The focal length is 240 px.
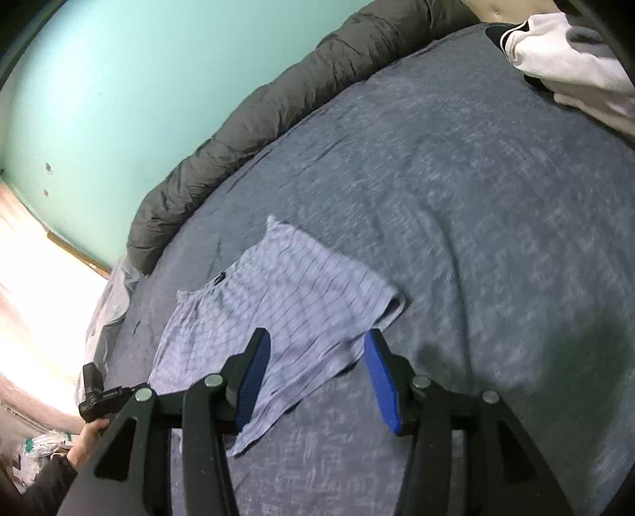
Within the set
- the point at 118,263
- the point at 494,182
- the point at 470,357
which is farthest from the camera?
the point at 118,263

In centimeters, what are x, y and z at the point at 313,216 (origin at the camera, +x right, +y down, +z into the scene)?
(-0.6, -7.7, 31.6)

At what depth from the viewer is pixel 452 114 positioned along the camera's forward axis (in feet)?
0.786

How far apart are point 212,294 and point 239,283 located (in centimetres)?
8.1

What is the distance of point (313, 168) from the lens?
15.63 inches

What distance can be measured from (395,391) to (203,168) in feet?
2.993

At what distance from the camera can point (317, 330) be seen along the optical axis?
21.6 cm

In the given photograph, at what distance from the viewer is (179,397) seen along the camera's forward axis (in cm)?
6.5

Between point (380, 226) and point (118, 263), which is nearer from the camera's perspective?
point (380, 226)

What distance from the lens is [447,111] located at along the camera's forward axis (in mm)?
248

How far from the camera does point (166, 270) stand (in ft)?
2.406

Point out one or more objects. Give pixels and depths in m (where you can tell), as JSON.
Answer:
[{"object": "rolled dark grey duvet", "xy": [246, 131], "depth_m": 0.672}, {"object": "teal wall", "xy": [118, 79]}]

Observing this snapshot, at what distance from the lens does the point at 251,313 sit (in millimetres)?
295

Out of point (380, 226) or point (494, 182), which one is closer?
point (494, 182)

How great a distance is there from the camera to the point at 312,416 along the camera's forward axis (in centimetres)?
17.2

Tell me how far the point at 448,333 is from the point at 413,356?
0.090 ft

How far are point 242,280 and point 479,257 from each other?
30.6 centimetres

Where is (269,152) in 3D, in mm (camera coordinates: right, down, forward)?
(-145, -362, 655)
